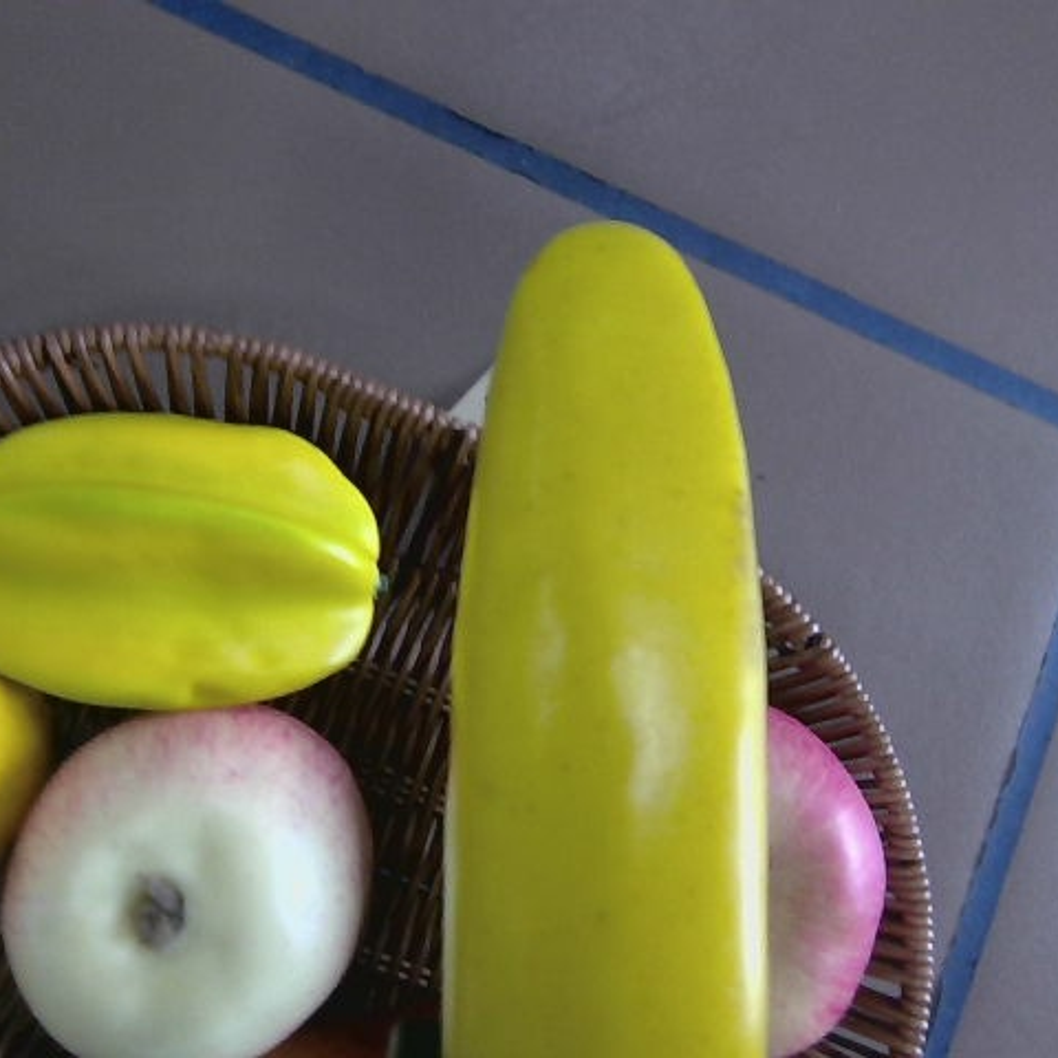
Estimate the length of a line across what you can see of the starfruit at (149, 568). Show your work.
Physical size ≈ 6.7 cm
Edges: (149, 415), (149, 706)
Size in the image = 706 − 415 = 291 px
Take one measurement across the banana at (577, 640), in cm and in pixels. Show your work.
Physical size ≈ 3.8 cm
Edges: (455, 640), (763, 640)
Size in the image = 763 − 455 = 308 px
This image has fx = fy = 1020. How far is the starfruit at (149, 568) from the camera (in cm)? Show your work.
Distance from the camera = focal length × physical size / size in the image = 1020 × 6.7 / 291 = 23.5 cm
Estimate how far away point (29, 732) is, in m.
0.224
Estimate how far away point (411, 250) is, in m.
0.304
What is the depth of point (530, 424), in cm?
13.7
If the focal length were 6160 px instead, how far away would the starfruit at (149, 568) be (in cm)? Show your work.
Distance from the camera = focal length × physical size / size in the image = 6160 × 6.7 / 291 = 141.8 cm
